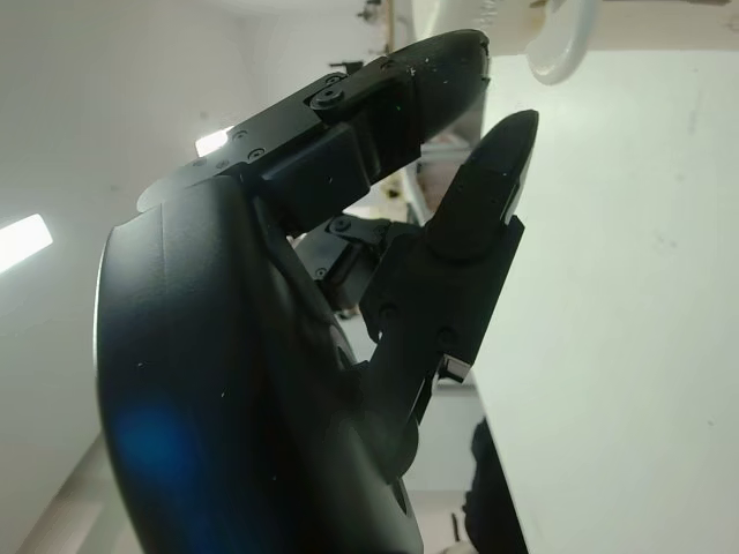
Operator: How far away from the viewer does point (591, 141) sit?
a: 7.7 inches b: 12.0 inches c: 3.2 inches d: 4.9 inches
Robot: b
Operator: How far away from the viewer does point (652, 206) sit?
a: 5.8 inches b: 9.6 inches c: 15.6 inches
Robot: b
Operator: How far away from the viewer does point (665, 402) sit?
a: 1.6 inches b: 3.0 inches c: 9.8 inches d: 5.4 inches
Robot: c
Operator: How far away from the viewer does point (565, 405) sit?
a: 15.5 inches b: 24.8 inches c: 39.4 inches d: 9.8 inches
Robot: a
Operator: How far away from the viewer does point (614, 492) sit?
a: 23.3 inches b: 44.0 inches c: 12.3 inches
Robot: c
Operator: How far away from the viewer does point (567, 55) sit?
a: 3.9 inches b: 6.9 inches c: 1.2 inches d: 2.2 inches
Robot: a
